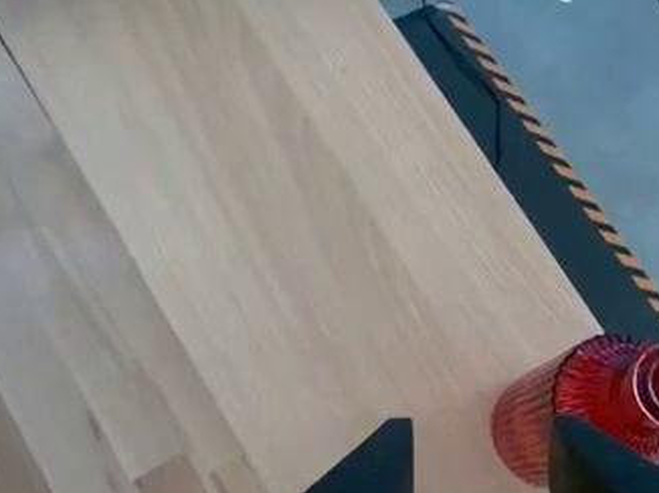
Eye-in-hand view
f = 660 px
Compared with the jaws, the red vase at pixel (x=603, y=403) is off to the right.
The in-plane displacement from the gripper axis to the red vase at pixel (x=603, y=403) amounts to 6 cm to the right and 5 cm down.
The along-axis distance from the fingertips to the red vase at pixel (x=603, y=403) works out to 12 cm.
